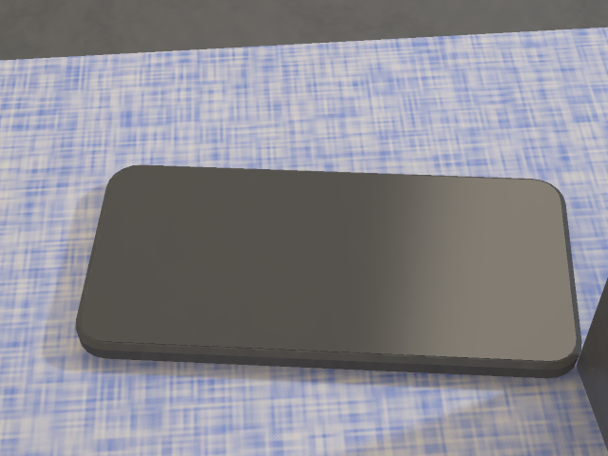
> What is the Euclidean distance between the phone at pixel [332, 272] and pixel [459, 142]?
7.8 cm
> Tell me how far into the scene pixel [199, 192] sits, measured from the camera.
35.7 cm
> How far is pixel [300, 263] from where the picture was taken?
33.8 cm
> More than 22 cm between the camera and the phone at pixel [332, 272]? Answer yes or no.
yes
